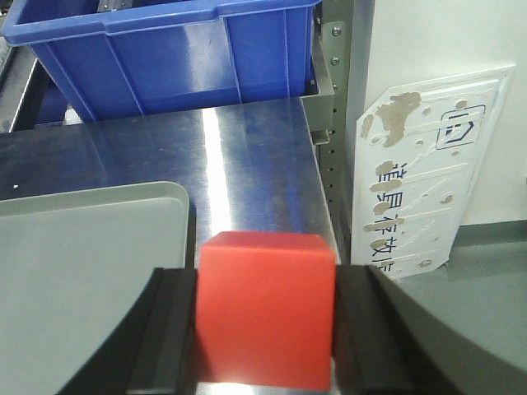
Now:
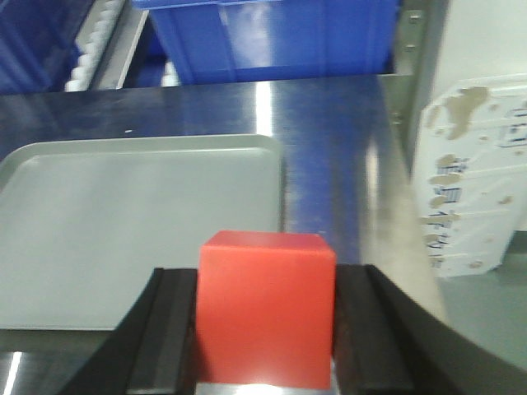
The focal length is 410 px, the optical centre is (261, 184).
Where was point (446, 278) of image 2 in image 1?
[399, 279]
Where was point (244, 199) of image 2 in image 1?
[149, 265]
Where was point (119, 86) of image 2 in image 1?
[11, 129]
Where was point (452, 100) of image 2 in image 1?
[385, 108]
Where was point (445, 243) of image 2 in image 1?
[393, 247]
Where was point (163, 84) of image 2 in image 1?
[65, 121]
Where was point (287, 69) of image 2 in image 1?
[201, 96]
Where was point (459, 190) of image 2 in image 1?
[402, 194]
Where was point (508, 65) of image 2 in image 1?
[436, 69]
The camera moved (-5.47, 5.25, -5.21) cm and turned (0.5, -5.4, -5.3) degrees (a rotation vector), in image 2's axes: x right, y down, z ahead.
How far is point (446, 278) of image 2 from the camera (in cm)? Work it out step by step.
In image 1: (399, 279)
Lens distortion: small
With the camera's turn undone = (399, 279) rotated by (-0.5, 5.4, 5.3) degrees = (434, 301)
Shift in y = 301 - 278 = 23 px
Pixels from centre = 301 - 184 = 117 px
Depth = (focal length * move down - pixels from centre * move ahead) / shift = (410 * 5.25 - 117 * (-5.21)) / 23 = (2152.5 - (-609.57)) / 23 = 2762.07 / 23 = 120.1 cm
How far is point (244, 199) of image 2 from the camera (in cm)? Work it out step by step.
In image 1: (149, 265)
Lens distortion: small
With the camera's turn undone = (149, 265) rotated by (-0.5, 5.4, 5.3) degrees = (182, 258)
Shift in x = 182 - 244 = -62 px
Pixels from centre = 182 - 261 = -79 px
Depth = (focal length * move right - pixels from centre * move ahead) / shift = (410 * (-5.47) - (-79) * (-5.21)) / (-62) = (-2242.7 - 411.59) / (-62) = -2654.29 / (-62) = 42.8 cm
